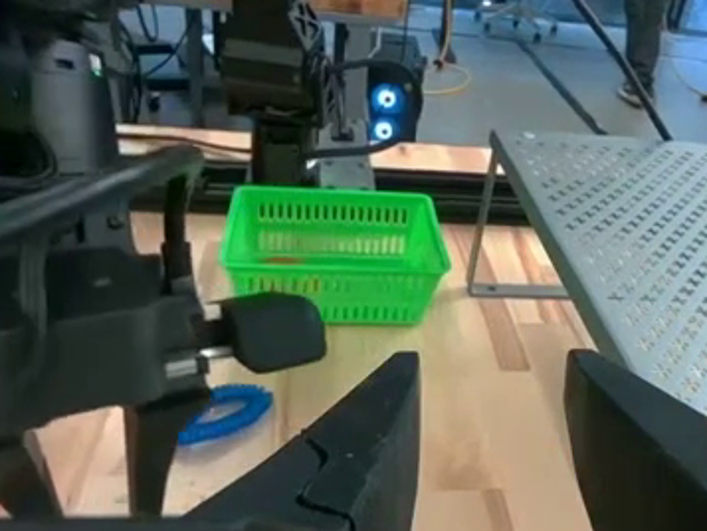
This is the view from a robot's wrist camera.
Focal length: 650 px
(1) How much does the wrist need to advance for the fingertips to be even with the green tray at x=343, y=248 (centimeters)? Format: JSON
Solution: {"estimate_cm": 41.1}
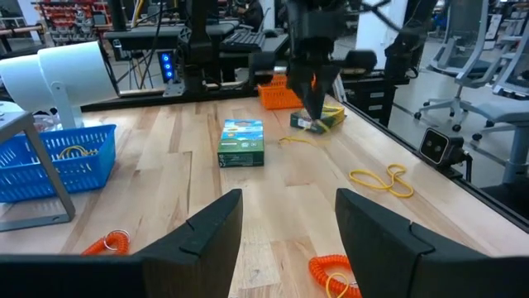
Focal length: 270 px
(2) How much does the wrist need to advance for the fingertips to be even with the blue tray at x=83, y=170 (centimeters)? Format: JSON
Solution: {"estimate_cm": 22.9}
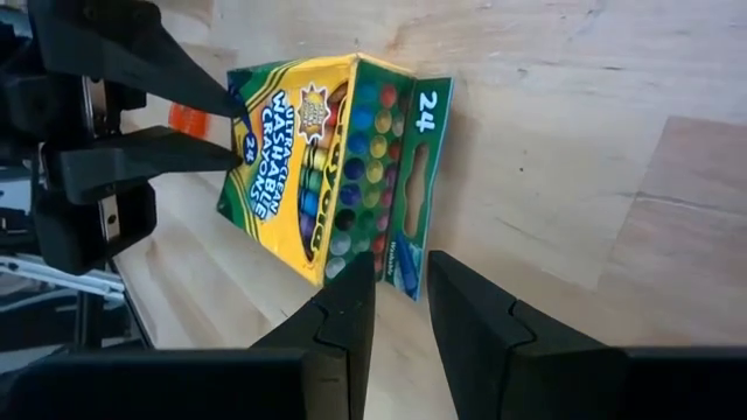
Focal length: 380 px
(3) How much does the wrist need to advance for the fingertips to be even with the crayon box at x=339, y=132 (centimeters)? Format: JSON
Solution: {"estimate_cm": 2.2}
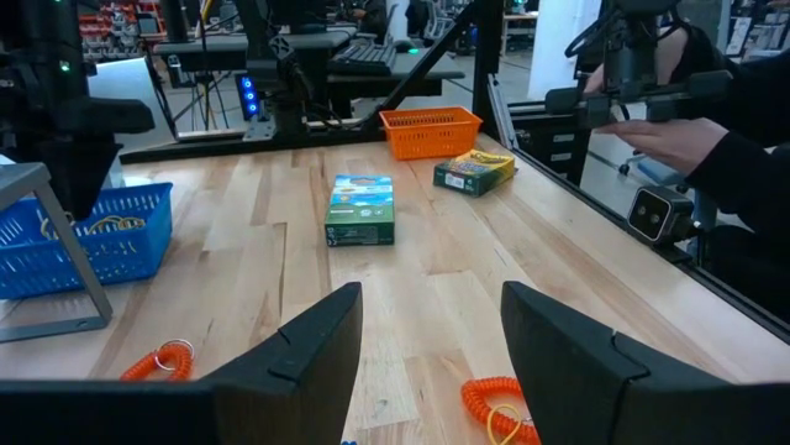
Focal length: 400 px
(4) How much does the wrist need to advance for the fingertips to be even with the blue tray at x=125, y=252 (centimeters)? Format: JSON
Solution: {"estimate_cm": 22.9}
